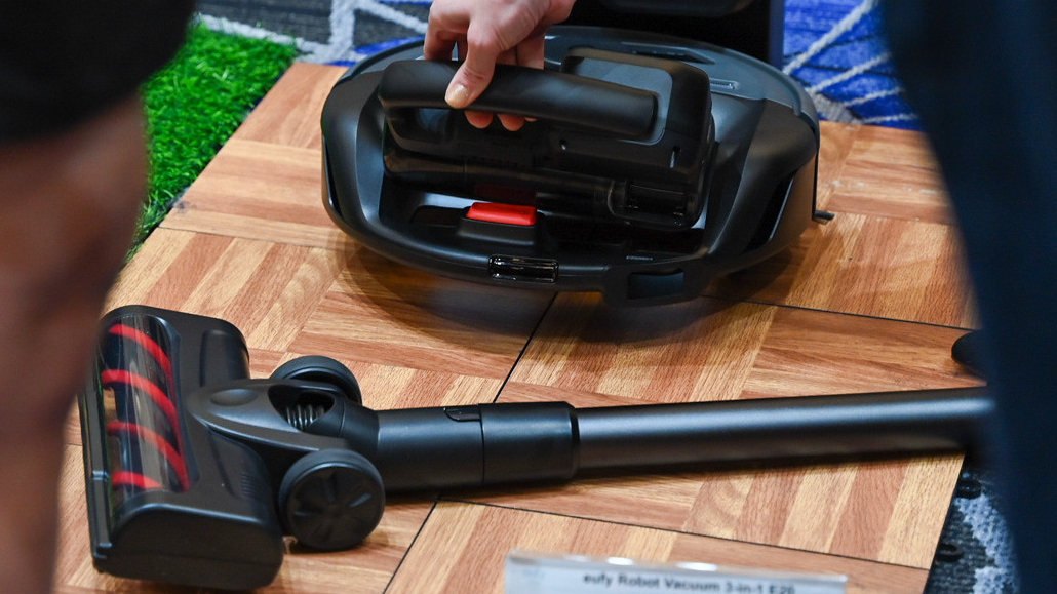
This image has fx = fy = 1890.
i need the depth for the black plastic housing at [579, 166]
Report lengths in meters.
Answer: 1.34 meters.
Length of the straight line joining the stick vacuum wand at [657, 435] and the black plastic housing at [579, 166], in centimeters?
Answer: 23 centimeters.
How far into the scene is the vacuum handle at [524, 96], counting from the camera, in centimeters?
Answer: 131 centimeters.
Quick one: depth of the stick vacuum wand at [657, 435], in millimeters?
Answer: 1209 millimeters.
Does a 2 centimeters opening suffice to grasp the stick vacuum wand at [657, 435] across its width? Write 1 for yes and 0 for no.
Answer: 0
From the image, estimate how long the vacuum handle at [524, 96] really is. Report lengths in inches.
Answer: 8 inches.
